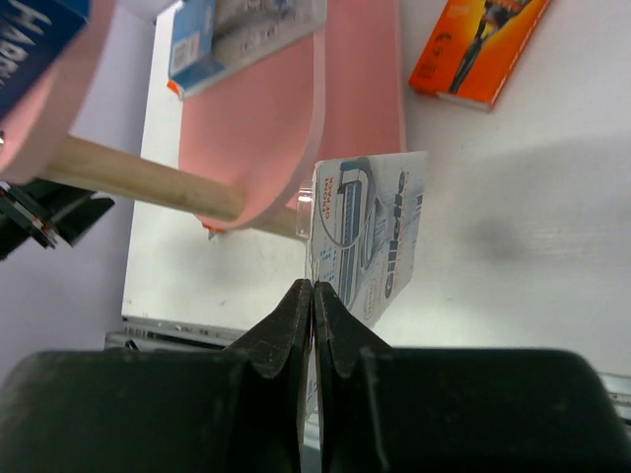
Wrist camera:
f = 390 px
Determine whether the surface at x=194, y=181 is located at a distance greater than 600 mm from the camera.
No.
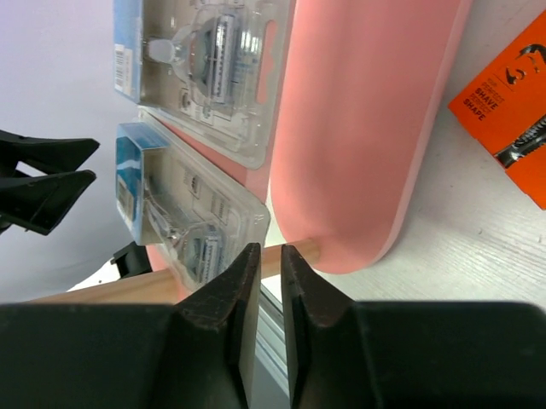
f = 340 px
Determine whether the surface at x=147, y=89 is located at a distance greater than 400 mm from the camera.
No.
